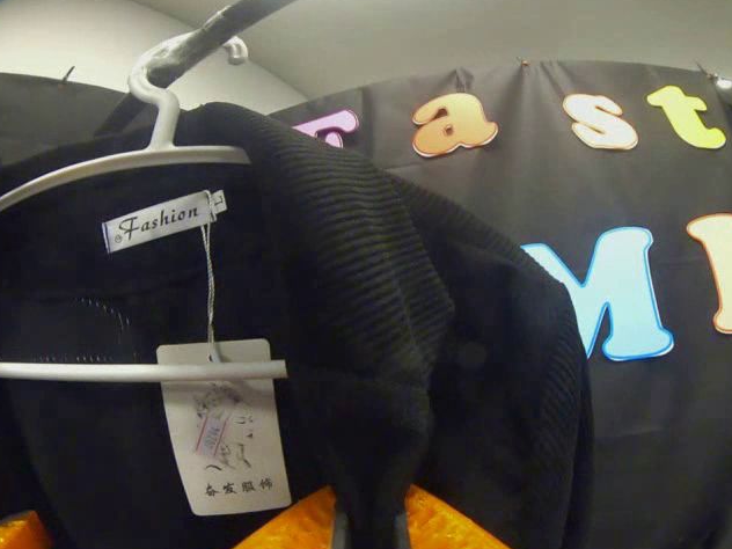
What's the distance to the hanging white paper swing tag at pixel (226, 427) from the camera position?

I'd say 0.129 m.

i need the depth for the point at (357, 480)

Roughly 0.106 m from the viewpoint.

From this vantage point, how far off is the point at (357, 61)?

It's 2.217 m away.

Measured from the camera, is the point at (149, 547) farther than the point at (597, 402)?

no

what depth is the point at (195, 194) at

Maybe 0.138 m.

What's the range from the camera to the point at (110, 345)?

0.123 m from the camera.

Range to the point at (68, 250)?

It's 0.123 m away.

